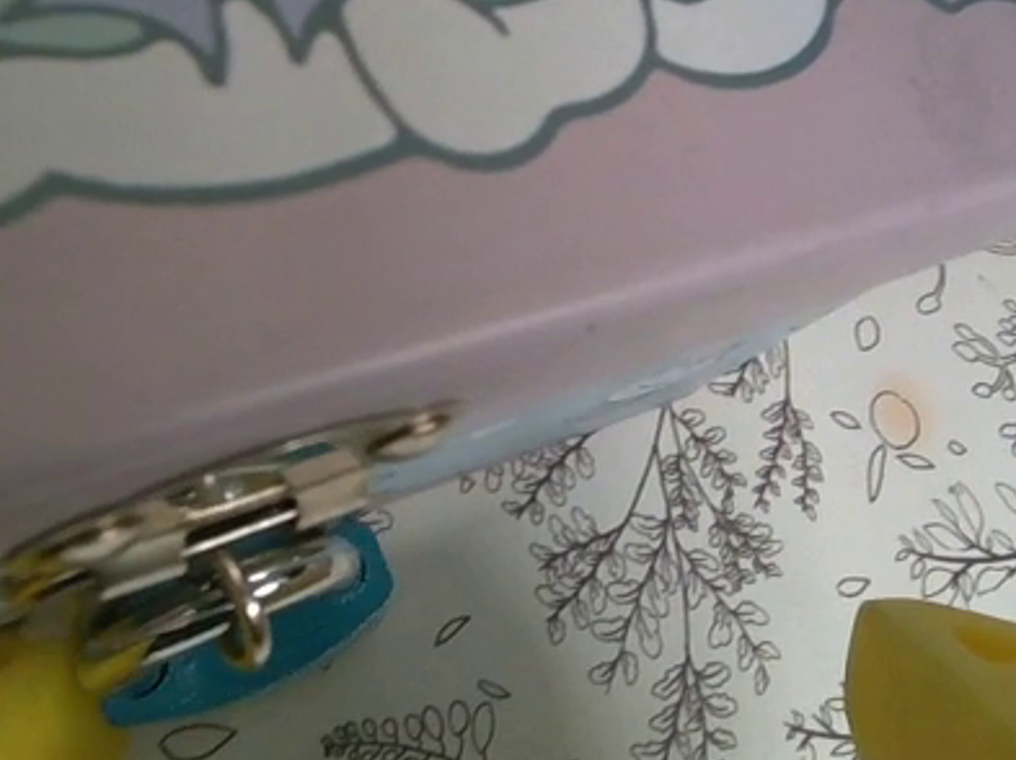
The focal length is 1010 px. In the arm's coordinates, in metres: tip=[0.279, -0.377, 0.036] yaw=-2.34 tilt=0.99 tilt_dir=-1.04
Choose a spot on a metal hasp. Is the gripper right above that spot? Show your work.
Metal hasp: at (218, 588)
Going straight down, the gripper lands at: (422, 673)
Offset right in the image ≈ -0.027 m
Offset up in the image ≈ 0.002 m
Image right, in the arm's axes = (cos(yaw), sin(yaw)) = (cos(-2.34), sin(-2.34)) = (-0.696, -0.718)
Image up, in the arm's axes = (-sin(yaw), cos(yaw)) = (0.718, -0.696)
Move = offset right · image right + offset up · image up = -0.027 · (-0.696, -0.718) + 0.002 · (0.718, -0.696) = (0.020, 0.018) m
Goal = tip + move = (0.279, -0.377) + (0.020, 0.018) = (0.299, -0.359) m
Length of the move = √(0.020² + 0.018²) = 0.027 m
Lined up (within 0.02 m)? 0.027 ≥ 0.02, so no
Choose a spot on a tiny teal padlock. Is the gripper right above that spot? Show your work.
Tiny teal padlock: at (316, 629)
Going straight down, the gripper lands at: (422, 673)
Offset right in the image ≈ -0.014 m
Offset up in the image ≈ 0.003 m
Image right, in the arm's axes = (cos(yaw), sin(yaw)) = (cos(-2.34), sin(-2.34)) = (-0.696, -0.718)
Image up, in the arm's axes = (-sin(yaw), cos(yaw)) = (0.718, -0.696)
Move = offset right · image right + offset up · image up = -0.014 · (-0.696, -0.718) + 0.003 · (0.718, -0.696) = (0.012, 0.008) m
Goal = tip + move = (0.279, -0.377) + (0.012, 0.008) = (0.291, -0.369) m
Length of the move = √(0.012² + 0.008²) = 0.014 m
Lined up (within 0.02 m)? 0.014 < 0.02, so yes
